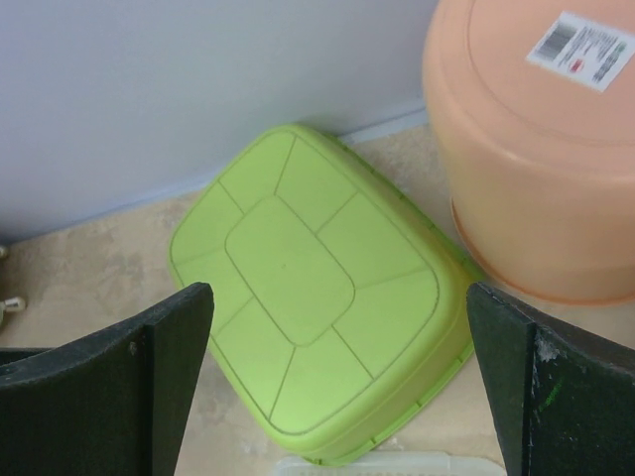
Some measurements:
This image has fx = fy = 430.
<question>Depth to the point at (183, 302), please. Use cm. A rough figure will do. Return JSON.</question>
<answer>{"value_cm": 12}</answer>
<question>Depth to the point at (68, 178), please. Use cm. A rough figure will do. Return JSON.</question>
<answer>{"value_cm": 63}</answer>
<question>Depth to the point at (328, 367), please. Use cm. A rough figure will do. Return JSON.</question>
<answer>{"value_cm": 39}</answer>
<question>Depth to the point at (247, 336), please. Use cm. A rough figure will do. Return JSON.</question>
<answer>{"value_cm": 44}</answer>
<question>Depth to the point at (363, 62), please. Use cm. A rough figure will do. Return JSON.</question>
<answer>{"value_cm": 45}</answer>
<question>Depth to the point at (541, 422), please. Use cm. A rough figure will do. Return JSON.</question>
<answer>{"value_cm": 9}</answer>
